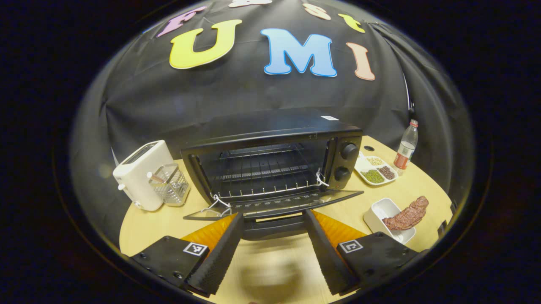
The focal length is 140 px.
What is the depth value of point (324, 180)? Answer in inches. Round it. roughly 11in
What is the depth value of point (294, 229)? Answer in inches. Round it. roughly 5in
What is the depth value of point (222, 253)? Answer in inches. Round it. roughly 3in
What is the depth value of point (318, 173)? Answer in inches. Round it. roughly 11in
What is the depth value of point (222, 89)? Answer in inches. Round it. roughly 17in
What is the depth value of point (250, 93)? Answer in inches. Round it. roughly 19in
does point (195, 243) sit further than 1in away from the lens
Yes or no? yes
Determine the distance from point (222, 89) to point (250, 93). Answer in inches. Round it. roughly 4in
